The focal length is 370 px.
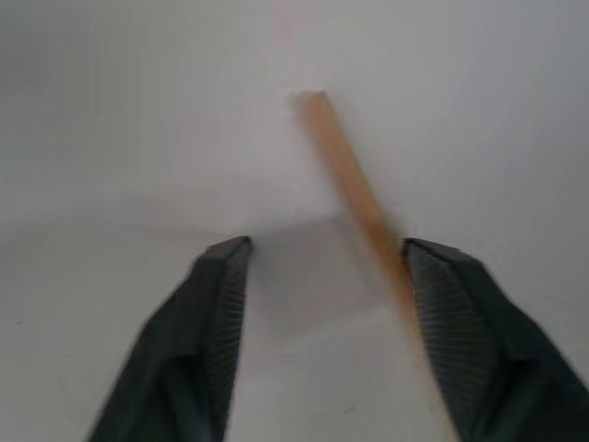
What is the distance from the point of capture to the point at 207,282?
0.074 meters

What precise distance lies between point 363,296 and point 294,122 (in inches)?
2.00

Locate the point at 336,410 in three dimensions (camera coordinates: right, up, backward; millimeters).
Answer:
(11, -49, -93)

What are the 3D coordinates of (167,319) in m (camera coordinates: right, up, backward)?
(-0.023, -0.018, -0.066)

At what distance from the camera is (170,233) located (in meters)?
0.096

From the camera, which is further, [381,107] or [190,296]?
[381,107]

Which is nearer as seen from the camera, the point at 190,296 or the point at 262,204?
the point at 190,296

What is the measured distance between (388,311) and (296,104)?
6.1 cm

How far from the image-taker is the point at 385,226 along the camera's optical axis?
99 mm

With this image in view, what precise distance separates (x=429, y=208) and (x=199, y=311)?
6.4cm

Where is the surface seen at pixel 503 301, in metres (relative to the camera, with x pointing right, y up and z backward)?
(0.039, -0.015, -0.069)

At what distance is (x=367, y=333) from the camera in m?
0.100

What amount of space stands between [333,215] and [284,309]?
0.029 meters

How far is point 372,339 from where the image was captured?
9.9 cm

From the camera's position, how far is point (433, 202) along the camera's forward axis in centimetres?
9.6

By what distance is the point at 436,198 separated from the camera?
0.096 m

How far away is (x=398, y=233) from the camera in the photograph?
9.9 centimetres

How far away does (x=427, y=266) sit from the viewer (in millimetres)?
93

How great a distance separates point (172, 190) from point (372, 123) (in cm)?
5.5

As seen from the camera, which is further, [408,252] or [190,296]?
[408,252]

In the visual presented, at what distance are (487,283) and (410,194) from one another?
0.033 metres
